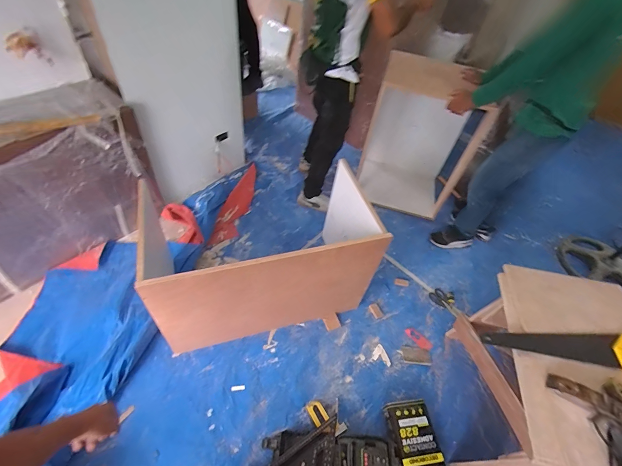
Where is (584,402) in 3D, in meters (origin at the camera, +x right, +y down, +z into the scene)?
(0.766, 0.476, 0.887)

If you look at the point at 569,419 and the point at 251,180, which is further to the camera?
the point at 251,180

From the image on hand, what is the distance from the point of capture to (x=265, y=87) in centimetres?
261.3

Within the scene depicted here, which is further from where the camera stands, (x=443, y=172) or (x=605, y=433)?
(x=443, y=172)

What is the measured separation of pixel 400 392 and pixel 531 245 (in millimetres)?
1365

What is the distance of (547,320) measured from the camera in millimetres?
1074

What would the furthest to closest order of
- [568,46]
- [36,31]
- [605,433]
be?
[568,46]
[36,31]
[605,433]

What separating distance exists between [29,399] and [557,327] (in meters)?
1.81

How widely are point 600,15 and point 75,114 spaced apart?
6.650 feet

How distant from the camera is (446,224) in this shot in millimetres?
1996

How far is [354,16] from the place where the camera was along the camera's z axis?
1253 mm

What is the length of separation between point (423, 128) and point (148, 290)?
1.76 m

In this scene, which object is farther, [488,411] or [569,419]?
[488,411]

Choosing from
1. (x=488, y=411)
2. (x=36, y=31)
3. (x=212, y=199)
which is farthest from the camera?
(x=212, y=199)

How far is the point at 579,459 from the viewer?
0.83m

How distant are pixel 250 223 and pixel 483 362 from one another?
1322mm

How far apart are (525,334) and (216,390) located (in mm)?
1146

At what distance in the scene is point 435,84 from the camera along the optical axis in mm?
1755

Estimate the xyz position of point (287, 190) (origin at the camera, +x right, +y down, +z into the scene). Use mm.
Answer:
(-151, -275, 2067)

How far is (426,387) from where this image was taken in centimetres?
139.9

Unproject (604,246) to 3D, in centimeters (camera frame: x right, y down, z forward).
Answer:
(175.1, 8.3, 189.3)

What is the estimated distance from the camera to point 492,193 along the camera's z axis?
1.66 m

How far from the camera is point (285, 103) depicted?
266.1 centimetres
